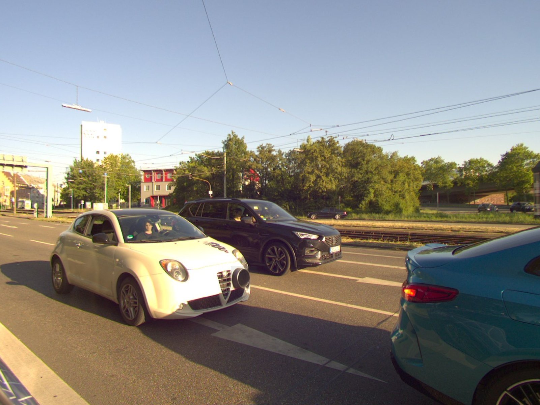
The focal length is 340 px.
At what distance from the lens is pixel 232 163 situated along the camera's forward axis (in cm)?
6278

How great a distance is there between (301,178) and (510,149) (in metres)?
56.4

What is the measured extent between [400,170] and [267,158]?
84.8 ft

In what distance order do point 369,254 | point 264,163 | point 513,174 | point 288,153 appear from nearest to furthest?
point 369,254, point 264,163, point 288,153, point 513,174

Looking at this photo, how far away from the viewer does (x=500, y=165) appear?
74.3 m

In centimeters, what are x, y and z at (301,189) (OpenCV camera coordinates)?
(463, -187, 4916)

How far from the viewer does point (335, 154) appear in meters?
49.5

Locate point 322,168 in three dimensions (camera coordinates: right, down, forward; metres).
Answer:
(7.67, -4.75, 49.04)

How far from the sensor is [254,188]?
198 ft

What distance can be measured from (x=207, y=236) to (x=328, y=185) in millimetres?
41529

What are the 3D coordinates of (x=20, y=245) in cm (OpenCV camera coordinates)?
(-987, 166, 1318)

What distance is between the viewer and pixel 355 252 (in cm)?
1098

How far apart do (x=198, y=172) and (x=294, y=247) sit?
5916 cm

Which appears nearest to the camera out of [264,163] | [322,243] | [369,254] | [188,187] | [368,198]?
[322,243]

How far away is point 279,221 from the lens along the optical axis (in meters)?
7.66

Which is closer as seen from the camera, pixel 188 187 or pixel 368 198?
pixel 368 198

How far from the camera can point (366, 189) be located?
4837 cm

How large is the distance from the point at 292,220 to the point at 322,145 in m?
41.4

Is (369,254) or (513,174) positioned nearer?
(369,254)

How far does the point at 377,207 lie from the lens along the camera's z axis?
1956 inches

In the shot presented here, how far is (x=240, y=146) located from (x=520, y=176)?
5976 cm

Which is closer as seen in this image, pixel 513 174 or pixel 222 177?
pixel 222 177

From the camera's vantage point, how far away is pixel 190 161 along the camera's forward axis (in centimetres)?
6497
